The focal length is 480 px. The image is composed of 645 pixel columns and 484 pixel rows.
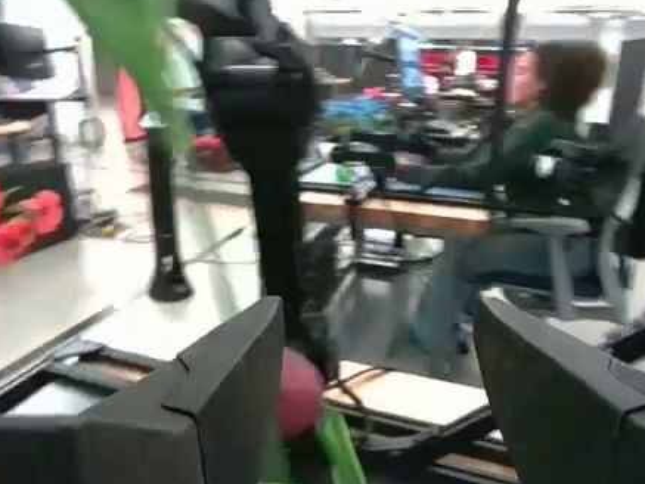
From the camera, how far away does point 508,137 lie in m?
1.46

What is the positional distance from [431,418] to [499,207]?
1106mm

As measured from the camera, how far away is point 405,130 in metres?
1.69

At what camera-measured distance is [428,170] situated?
166.2cm

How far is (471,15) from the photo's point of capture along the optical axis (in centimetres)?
475.3

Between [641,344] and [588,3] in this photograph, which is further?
[588,3]

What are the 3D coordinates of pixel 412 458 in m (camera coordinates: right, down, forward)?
(0.097, 0.233, 0.512)

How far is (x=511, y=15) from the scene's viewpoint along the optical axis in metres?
1.35

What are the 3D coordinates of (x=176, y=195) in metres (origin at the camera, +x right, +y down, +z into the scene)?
(-0.789, -0.252, 2.619)

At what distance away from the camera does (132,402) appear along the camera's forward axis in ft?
0.21

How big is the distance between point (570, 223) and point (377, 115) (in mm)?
758

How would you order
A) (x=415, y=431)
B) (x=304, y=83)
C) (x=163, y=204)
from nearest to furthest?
(x=304, y=83) < (x=415, y=431) < (x=163, y=204)

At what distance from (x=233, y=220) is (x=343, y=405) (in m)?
3.59

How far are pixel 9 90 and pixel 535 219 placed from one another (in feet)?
12.31

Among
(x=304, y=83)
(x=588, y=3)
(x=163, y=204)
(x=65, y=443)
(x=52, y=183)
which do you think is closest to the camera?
(x=65, y=443)

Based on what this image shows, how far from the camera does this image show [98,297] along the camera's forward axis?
9.114 ft

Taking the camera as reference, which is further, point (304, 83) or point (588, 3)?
point (588, 3)

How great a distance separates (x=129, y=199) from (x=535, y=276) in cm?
387.7

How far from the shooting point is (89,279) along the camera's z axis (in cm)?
298.9

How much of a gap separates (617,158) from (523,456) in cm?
162.8

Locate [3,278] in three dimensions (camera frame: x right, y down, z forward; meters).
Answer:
(-1.946, 0.221, 2.974)

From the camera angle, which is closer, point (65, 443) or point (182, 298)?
point (65, 443)

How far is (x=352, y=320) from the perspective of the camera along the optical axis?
2.16 meters
